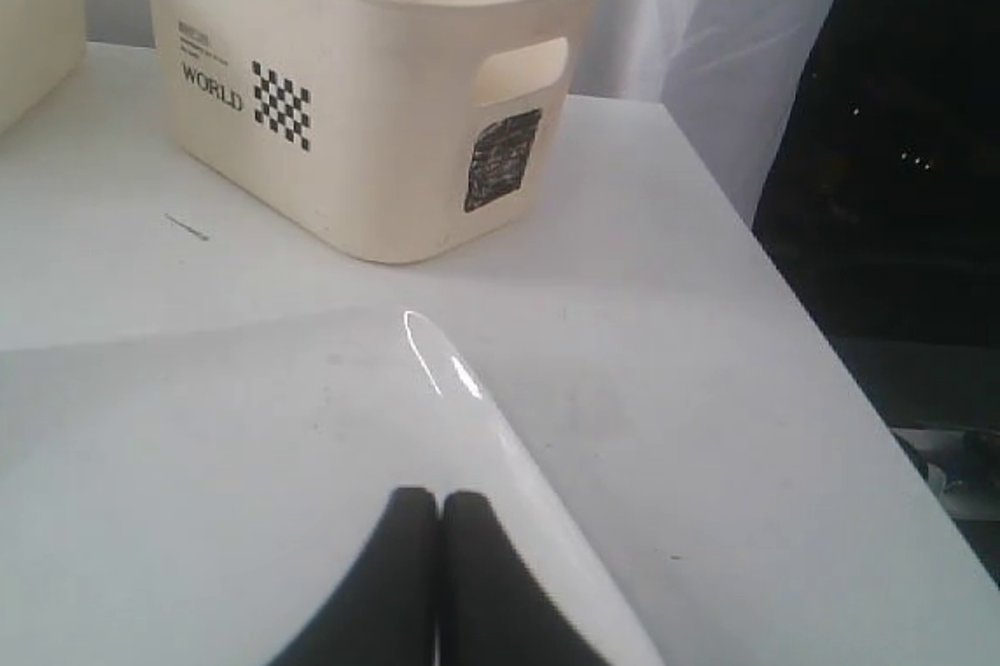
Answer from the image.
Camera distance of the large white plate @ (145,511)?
31.8 cm
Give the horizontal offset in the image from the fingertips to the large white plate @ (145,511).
left: 10.5 cm
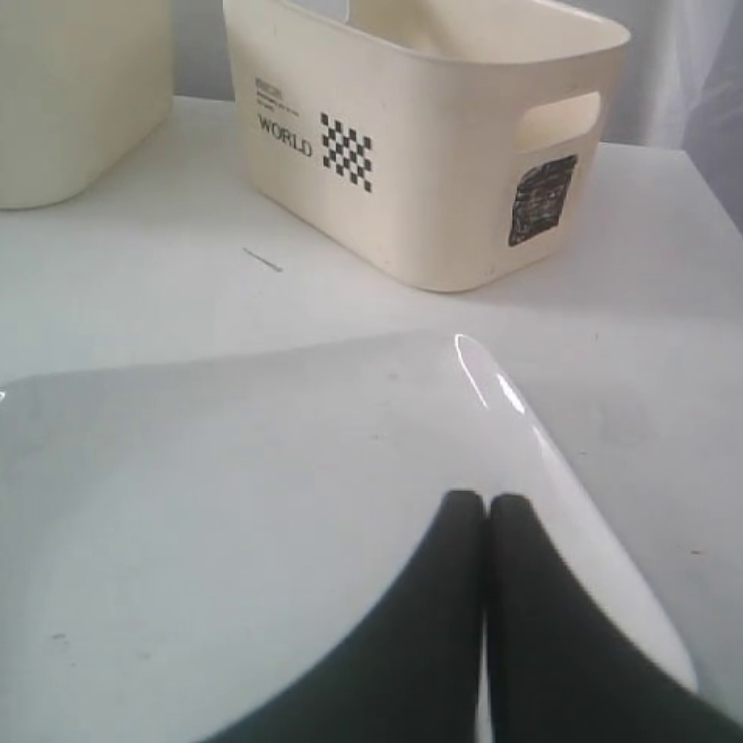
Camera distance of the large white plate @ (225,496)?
32.4 cm
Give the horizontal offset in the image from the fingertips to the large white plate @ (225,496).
left: 10.7 cm
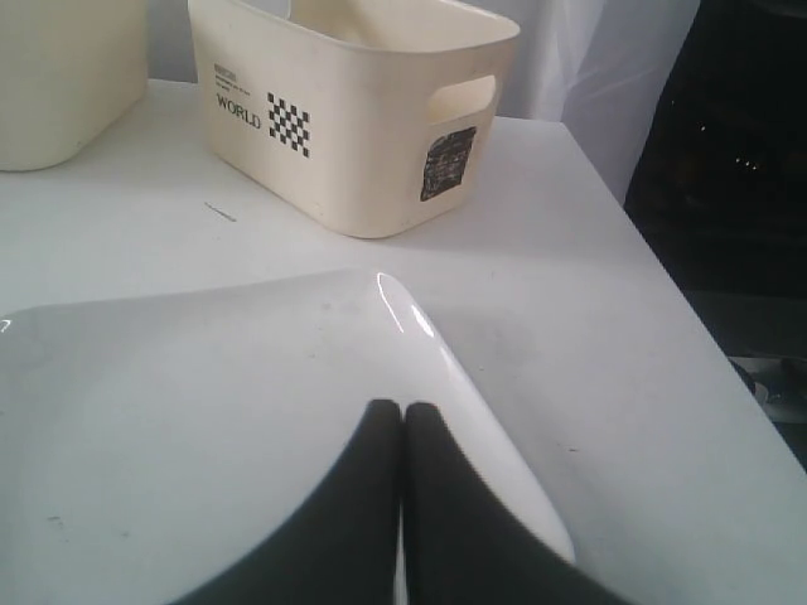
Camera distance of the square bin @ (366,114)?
39.4 cm
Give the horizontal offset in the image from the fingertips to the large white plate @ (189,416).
left: 10.6 cm
